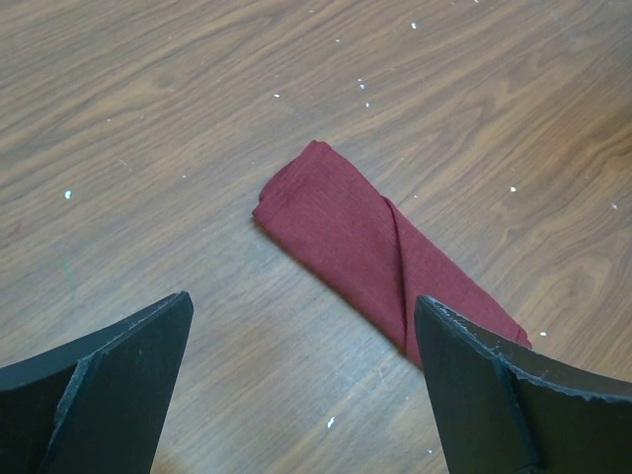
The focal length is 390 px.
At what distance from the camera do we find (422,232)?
351 mm

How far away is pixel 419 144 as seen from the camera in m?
0.367

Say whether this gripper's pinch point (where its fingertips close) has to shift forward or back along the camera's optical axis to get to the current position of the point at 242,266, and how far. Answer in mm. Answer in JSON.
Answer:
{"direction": "forward", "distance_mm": 165}

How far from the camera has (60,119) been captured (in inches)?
12.06

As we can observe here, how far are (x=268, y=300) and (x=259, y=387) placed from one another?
67 mm

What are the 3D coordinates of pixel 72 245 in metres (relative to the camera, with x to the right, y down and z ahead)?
(-0.191, 0.004, 0.292)

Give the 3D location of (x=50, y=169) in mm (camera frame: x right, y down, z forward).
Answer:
(-213, -55, 298)

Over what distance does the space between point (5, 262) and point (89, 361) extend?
269mm

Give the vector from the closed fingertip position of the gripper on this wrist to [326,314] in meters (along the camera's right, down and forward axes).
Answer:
(0.011, 0.037, 0.172)

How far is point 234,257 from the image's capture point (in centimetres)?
31.4

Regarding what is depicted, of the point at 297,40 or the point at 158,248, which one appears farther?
the point at 297,40

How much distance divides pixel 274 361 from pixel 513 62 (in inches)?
15.38

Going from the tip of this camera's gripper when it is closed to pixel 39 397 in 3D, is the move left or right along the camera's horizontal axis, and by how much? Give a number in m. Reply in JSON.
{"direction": "left", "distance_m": 0.043}

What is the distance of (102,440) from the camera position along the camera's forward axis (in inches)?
3.48

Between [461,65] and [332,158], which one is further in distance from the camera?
[461,65]

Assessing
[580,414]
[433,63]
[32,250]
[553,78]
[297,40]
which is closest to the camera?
[580,414]

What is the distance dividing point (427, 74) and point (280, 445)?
0.364 m

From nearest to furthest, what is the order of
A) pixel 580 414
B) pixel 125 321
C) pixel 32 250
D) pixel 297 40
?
pixel 580 414, pixel 125 321, pixel 32 250, pixel 297 40

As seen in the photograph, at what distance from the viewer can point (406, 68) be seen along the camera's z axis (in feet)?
1.248

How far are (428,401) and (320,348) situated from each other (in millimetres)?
103

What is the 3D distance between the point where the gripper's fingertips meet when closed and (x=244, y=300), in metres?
0.172

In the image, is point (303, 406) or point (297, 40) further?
point (297, 40)

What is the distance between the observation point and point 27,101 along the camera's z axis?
0.304 metres

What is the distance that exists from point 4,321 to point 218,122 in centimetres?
22.0

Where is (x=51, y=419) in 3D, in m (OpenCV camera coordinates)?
(-0.051, 0.034, 0.072)

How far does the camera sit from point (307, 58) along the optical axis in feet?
1.182

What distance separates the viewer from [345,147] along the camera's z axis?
0.351 meters
